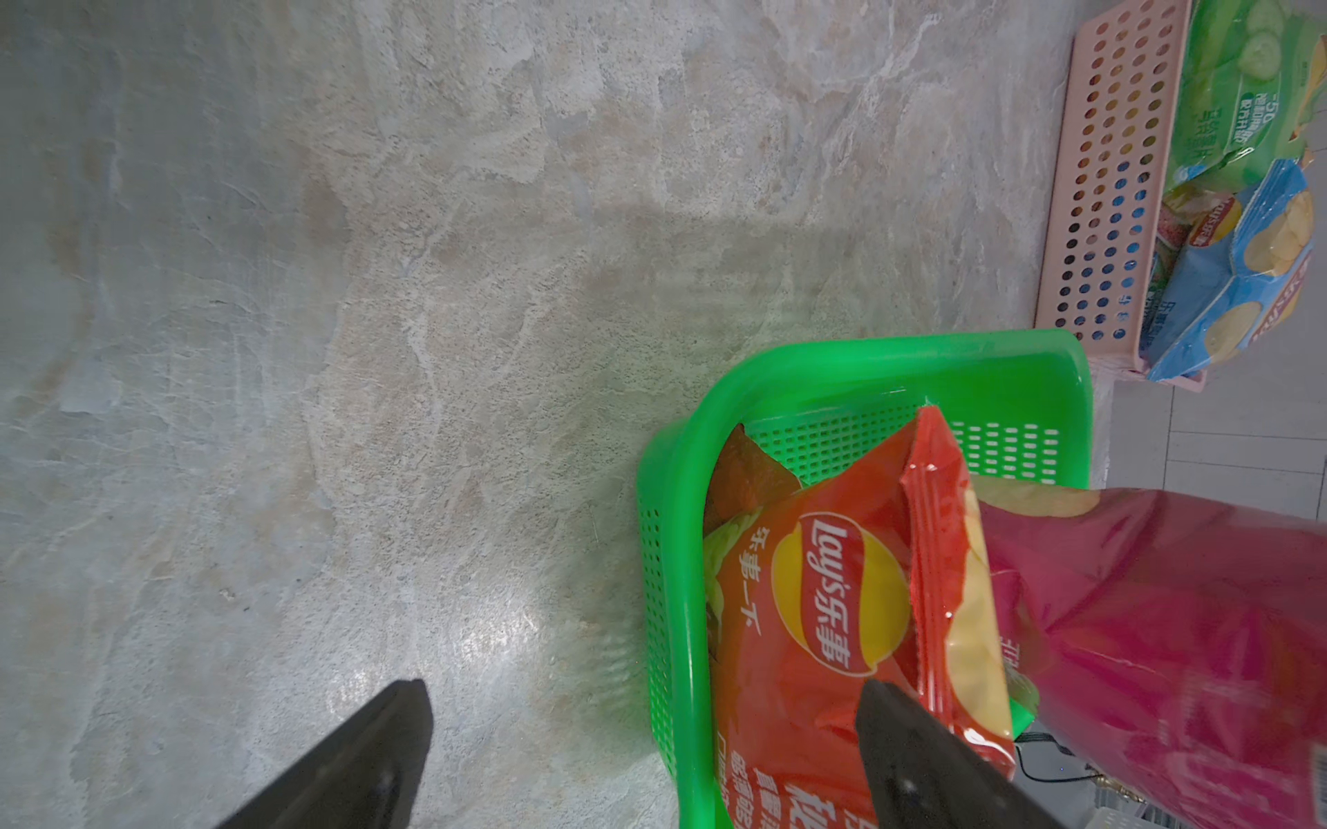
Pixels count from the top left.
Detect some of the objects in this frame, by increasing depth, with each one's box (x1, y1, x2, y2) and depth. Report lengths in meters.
1. red chip bag: [704, 407, 1013, 829]; 0.129 m
2. green plastic basket: [637, 330, 1092, 829]; 0.359 m
3. pink plastic basket: [1035, 0, 1192, 378]; 0.438 m

